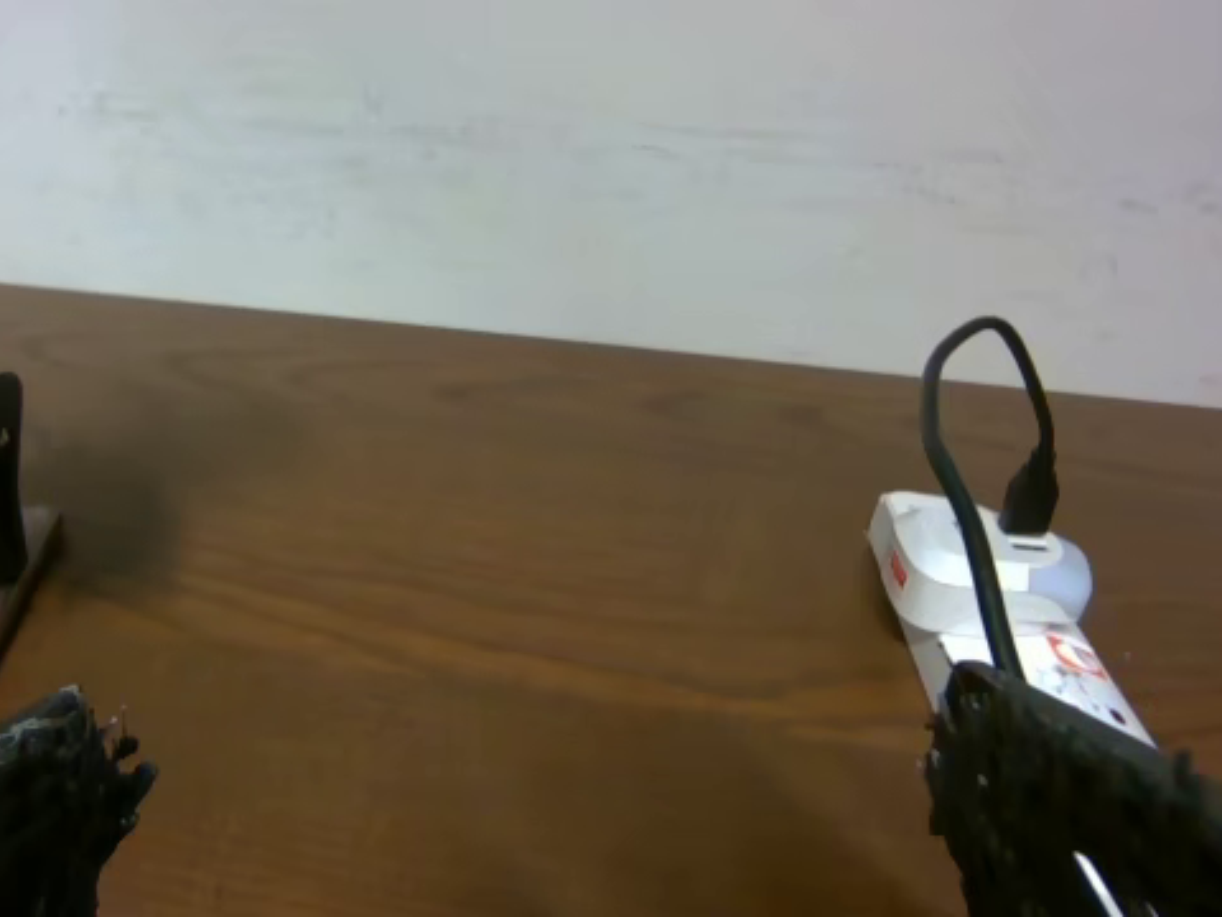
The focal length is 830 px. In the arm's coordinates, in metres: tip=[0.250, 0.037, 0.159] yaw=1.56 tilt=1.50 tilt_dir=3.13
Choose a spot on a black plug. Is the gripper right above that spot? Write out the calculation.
Black plug: at (1034, 492)
Where the gripper would land: below the image
Gap right in the image ≈ 0.215 m
Gap up in the image ≈ 0.213 m
Image right, in the arm's axes = (cos(yaw), sin(yaw)) = (cos(1.56), sin(1.56)) = (0.011, 1.000)
Image up, in the arm's axes = (-sin(yaw), cos(yaw)) = (-1.000, 0.011)
Move = gap right × image right + gap up × image up = 0.215 × (0.011, 1.000) + 0.213 × (-1.000, 0.011) = (-0.211, 0.217) m
Goal = tip + move = (0.250, 0.037) + (-0.211, 0.217) = (0.039, 0.254) m
Length of the move = √((-0.211)² + 0.217²) = 0.303 m
Lined up (within 0.02 m)? 0.303 ≥ 0.02, so no
